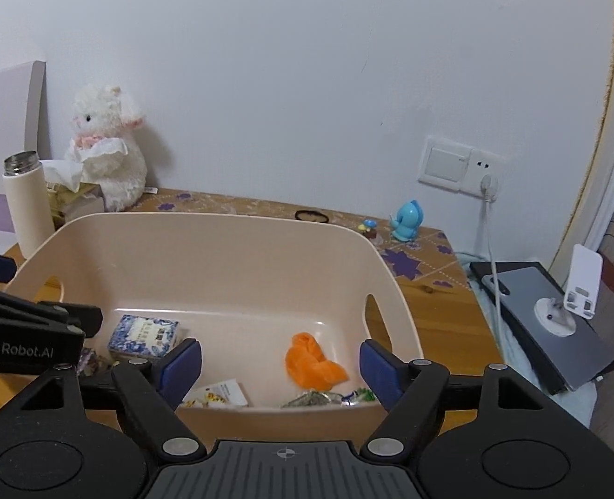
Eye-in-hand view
Estimate depth: the glossy blue figurine seen at x=409, y=219. Measure in cm. -> Close to 57.4 centimeters.
How much farther than the crumpled orange cloth seen at x=313, y=364 is the spot at pixel x=117, y=156 from the camera? Measure in cm. -> by 20.5 centimeters
When you look at this photo, can you tell me which of the two, the spot at pixel x=434, y=216 or the spot at pixel x=185, y=90, is positioned farther away from the camera that took it? -> My answer is the spot at pixel x=434, y=216.
how far away is the spot at pixel x=130, y=57 from the glossy blue figurine seen at x=409, y=219
Measure in cm. -> I get 59.3 centimeters.
The spot at pixel x=130, y=57 or the spot at pixel x=166, y=226: which one is farther away from the camera? -> The spot at pixel x=130, y=57, it's more distant.
So how far away from us is the spot at pixel x=317, y=396 in this picture? Measure in cm. -> Somewhere near 29.2 centimeters.
Guess how far the spot at pixel x=430, y=96 is from the lens. Measure in cm. -> 54.1 centimeters or so.
Give the 3D distance separating the crumpled orange cloth seen at x=313, y=364 and the spot at pixel x=185, y=90. Measure in cm. -> Approximately 52.2 centimeters.
